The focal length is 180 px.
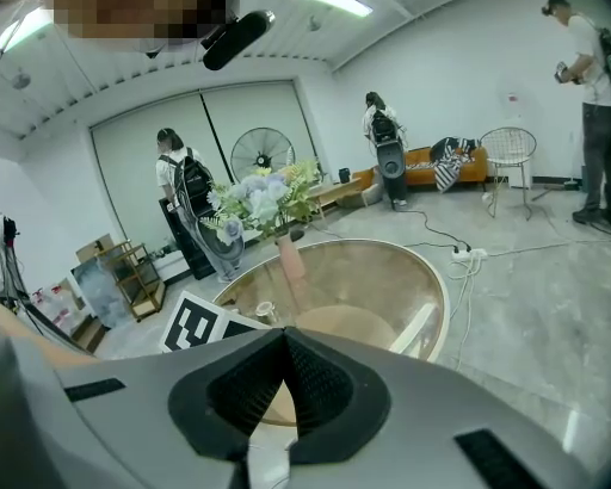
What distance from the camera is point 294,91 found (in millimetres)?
2732

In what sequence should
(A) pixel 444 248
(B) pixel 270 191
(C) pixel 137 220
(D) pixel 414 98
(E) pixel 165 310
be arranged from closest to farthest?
1. (B) pixel 270 191
2. (A) pixel 444 248
3. (E) pixel 165 310
4. (C) pixel 137 220
5. (D) pixel 414 98

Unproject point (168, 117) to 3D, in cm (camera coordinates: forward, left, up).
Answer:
(178.7, 185.2, 179.1)

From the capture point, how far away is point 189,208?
1.265 m

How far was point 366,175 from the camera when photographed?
2714 mm

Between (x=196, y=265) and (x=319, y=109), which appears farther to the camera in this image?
(x=319, y=109)

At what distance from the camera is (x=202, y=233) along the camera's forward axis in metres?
1.335

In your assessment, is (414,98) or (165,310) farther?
(414,98)

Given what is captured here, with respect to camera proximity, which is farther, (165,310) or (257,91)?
(257,91)

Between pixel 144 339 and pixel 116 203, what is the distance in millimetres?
1866

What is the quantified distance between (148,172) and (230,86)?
1836 mm

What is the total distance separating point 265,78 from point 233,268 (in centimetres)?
307.9

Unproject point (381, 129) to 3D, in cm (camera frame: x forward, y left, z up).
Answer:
(187.8, -92.0, 134.2)

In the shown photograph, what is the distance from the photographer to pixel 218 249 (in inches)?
55.89

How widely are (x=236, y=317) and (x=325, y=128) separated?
11.625 ft

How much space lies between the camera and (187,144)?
6.628ft

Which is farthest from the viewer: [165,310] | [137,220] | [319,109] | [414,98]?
[319,109]

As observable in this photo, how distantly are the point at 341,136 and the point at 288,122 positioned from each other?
1054mm

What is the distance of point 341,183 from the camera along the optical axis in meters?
2.425

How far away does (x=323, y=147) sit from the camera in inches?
117.23

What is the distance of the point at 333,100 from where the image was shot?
2953 mm

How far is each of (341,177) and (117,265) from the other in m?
2.858

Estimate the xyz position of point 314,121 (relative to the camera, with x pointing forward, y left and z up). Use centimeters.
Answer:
(282.3, -19.9, 215.4)
